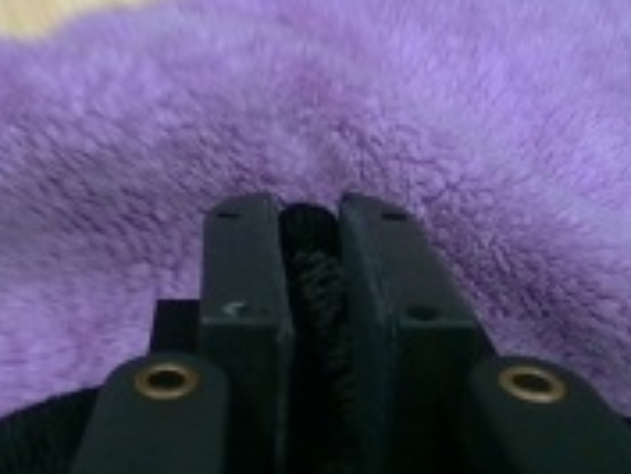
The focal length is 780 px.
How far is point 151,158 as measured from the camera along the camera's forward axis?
0.101 m

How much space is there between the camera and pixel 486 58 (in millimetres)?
148

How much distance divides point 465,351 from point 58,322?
5.1cm

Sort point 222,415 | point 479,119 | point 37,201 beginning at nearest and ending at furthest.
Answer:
point 222,415 → point 37,201 → point 479,119

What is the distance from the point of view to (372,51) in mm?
146

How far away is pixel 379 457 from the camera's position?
0.256ft

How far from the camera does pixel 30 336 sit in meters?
0.094

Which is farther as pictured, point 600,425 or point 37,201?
point 37,201

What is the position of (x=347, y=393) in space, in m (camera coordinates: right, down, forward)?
(0.003, 0.017, 0.088)

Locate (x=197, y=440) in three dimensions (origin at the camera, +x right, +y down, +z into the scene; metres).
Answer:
(-0.009, 0.016, 0.061)

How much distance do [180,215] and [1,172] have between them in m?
0.025

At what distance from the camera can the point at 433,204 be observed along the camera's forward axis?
10.9cm

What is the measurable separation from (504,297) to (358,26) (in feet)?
0.219

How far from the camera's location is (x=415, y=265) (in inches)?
3.34

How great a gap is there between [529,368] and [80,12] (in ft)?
0.405

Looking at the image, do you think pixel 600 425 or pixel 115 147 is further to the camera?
pixel 115 147

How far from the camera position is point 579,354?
10.1 cm

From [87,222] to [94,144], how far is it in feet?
0.036

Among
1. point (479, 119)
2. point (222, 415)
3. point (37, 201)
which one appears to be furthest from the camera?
point (479, 119)

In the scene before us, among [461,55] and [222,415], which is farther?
[461,55]

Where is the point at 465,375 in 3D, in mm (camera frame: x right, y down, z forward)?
(14, 13, 75)

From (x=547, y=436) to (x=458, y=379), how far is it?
0.012 m

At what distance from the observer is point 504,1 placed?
153 mm
